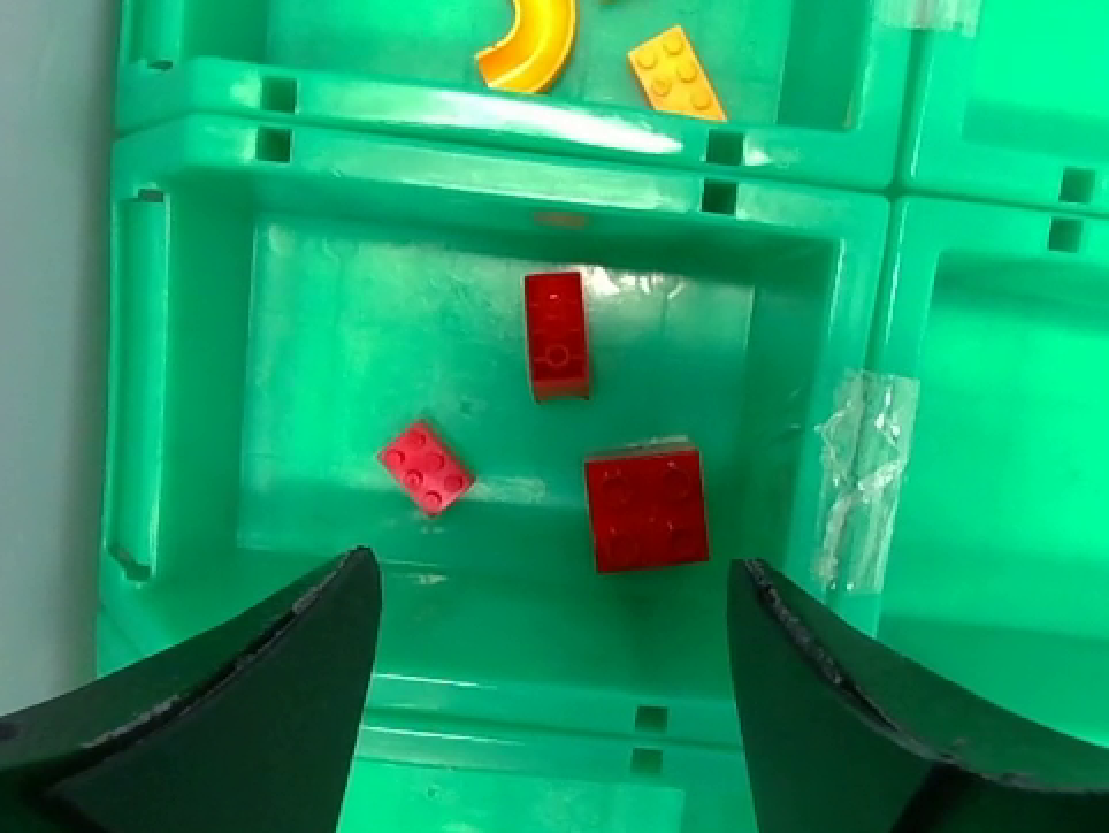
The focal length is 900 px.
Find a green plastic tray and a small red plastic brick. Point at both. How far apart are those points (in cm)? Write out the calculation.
Green plastic tray: pixel (337, 17), depth ~ 24.5 cm
Small red plastic brick: pixel (422, 465), depth ~ 25.5 cm
Gap across the image ~ 12.5 cm
Depth gap = 25.5 - 24.5 = 1.0 cm
Straight-line distance = sqrt(gap across the image**2 + depth gap**2) = sqrt(12.5**2 + 1.0**2) = 12.5 cm
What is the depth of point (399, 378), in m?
0.26
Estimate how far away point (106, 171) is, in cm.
22.4
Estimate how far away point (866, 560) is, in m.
0.19
